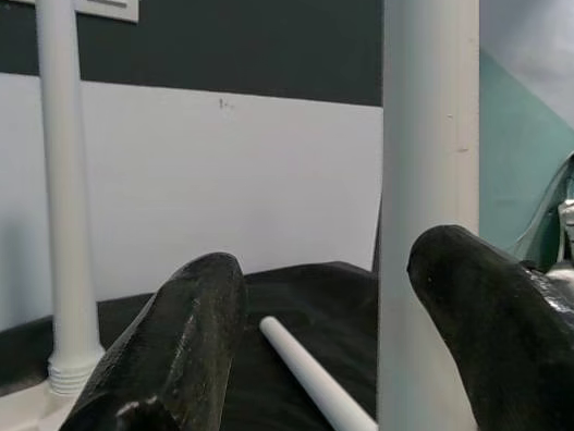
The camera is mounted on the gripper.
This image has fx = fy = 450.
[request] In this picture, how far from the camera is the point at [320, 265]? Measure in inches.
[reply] Roughly 31.7 in
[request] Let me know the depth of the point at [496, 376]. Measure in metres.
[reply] Roughly 0.068 m
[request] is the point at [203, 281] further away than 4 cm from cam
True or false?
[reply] True
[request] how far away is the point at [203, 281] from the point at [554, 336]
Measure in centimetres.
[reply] Roughly 5.7 cm
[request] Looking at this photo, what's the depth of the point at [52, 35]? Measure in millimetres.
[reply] Roughly 344 mm
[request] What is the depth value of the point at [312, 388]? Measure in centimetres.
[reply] Roughly 44.4 cm
